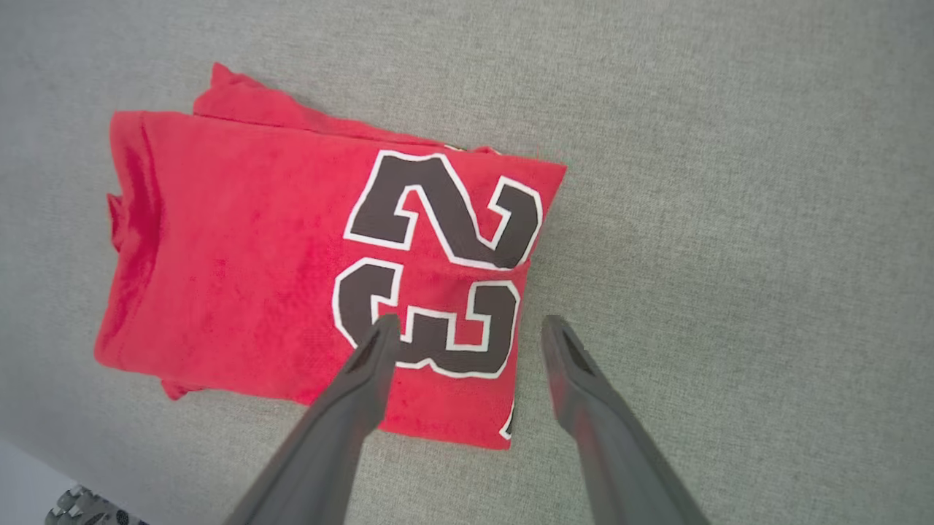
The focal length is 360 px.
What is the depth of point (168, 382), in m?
0.191
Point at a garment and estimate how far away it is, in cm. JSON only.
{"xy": [300, 230], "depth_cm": 15.7}
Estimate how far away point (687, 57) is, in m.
0.178
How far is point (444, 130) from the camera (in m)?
0.190
